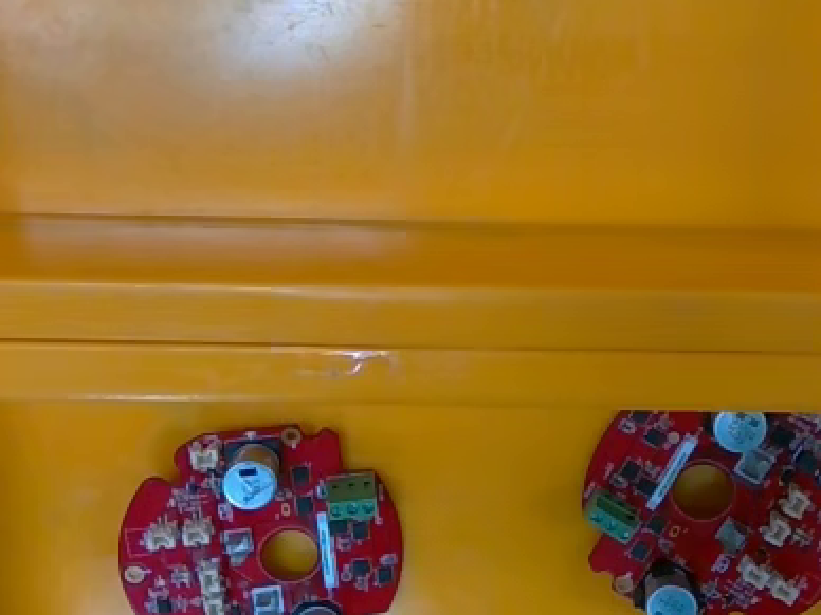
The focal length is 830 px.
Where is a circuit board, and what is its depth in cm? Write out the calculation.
Location: (185, 558)
Edges: (122, 569), (401, 534)
Size in pixels = √((401 − 122)² + (569 − 534)²) = 281 px
Actual size ≈ 9.1 cm
Distance = focal length × actual size / size in pixels = 830 × 9.1 / 281 = 26.9 cm
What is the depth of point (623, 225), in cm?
25.3
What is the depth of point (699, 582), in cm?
27.5
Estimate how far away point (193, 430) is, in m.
0.269
